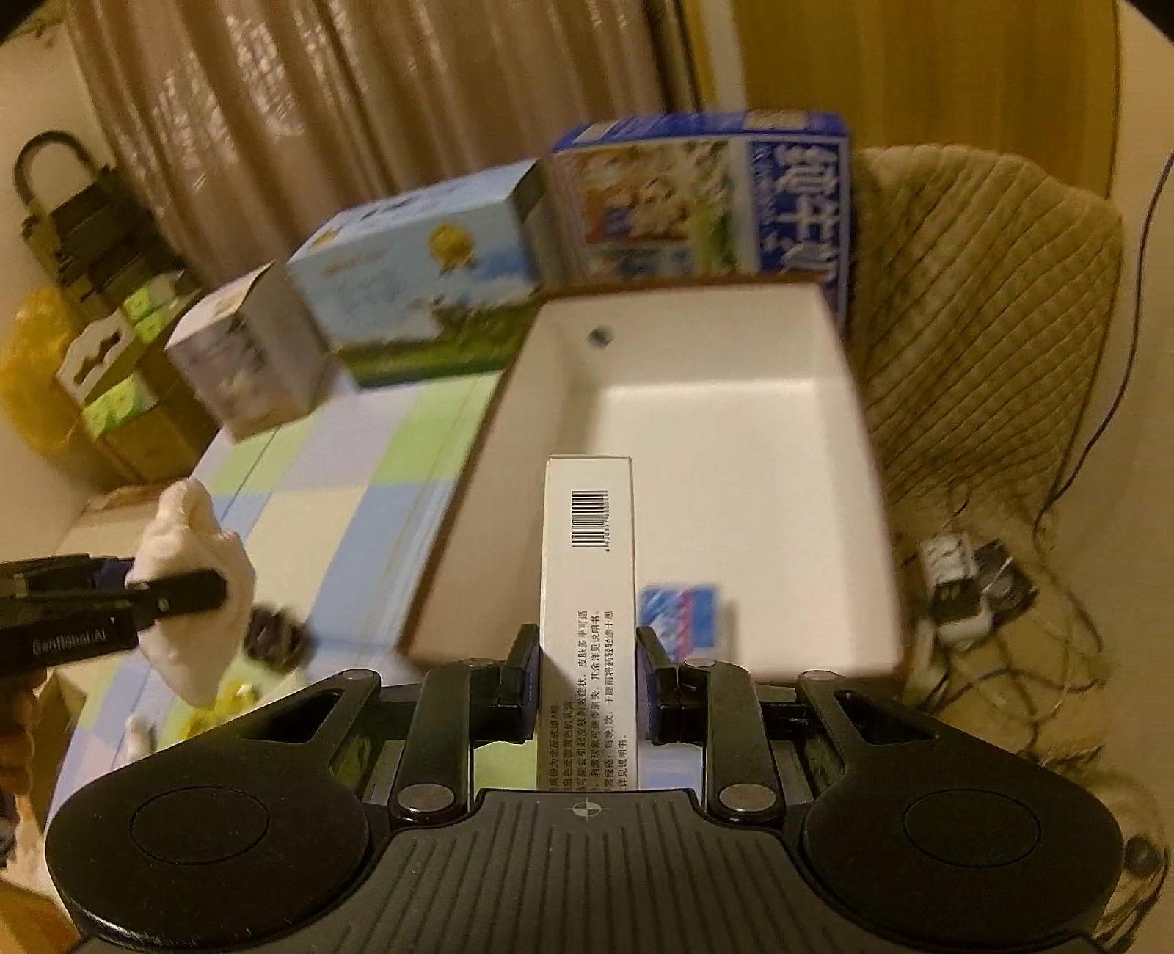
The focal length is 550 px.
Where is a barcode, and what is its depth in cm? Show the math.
Location: (590, 519)
Edge pixels: (590, 490), (590, 547)
Span in the image = 547 - 490 = 57 px
Real span ≈ 1.5 cm
Distance from the camera = focal length × real span / span in the image = 550 × 1.5 / 57 = 14.5 cm
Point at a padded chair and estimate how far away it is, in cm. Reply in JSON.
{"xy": [984, 352], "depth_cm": 52.8}
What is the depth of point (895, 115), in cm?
39.7
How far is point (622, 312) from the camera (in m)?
0.460
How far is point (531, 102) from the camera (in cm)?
110.6
